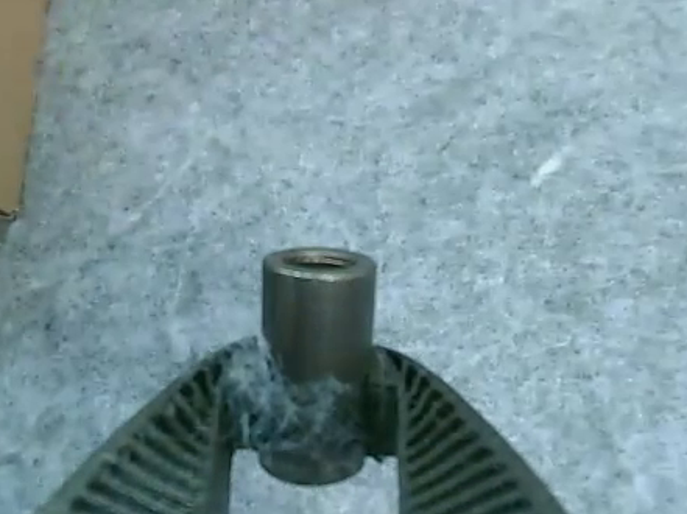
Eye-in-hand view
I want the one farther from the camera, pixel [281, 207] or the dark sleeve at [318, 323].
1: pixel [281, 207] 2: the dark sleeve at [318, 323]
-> 1: pixel [281, 207]
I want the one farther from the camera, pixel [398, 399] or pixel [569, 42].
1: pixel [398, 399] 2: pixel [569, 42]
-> 2: pixel [569, 42]
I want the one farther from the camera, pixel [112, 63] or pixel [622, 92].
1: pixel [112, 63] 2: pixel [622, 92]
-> 1: pixel [112, 63]
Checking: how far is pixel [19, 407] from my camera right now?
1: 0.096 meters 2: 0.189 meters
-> 2: 0.189 meters
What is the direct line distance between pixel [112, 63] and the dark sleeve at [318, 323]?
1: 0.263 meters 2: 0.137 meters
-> 2: 0.137 meters
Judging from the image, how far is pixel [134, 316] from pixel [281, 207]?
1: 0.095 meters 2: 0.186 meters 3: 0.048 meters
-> 3: 0.048 meters
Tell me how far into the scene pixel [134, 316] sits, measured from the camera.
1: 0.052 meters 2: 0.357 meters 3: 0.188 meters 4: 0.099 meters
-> 3: 0.188 meters
